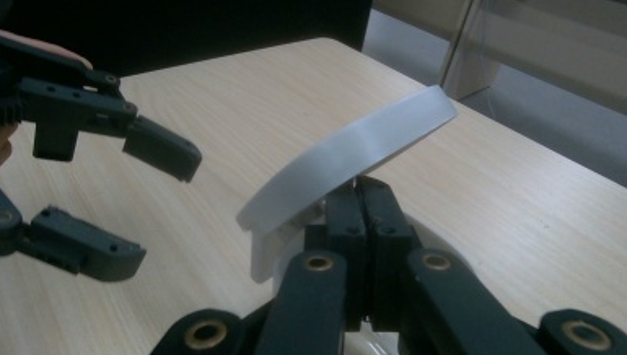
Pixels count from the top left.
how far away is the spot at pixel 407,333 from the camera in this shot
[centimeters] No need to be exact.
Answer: 7 cm.
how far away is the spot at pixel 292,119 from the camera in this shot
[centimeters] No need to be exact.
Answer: 41 cm.
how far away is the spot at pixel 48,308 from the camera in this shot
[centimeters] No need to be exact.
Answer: 22 cm.
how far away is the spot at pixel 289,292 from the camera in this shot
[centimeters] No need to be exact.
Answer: 6 cm.
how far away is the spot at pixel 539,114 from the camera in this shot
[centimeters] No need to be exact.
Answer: 201 cm.
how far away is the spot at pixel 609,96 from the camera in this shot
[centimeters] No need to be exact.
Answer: 136 cm.
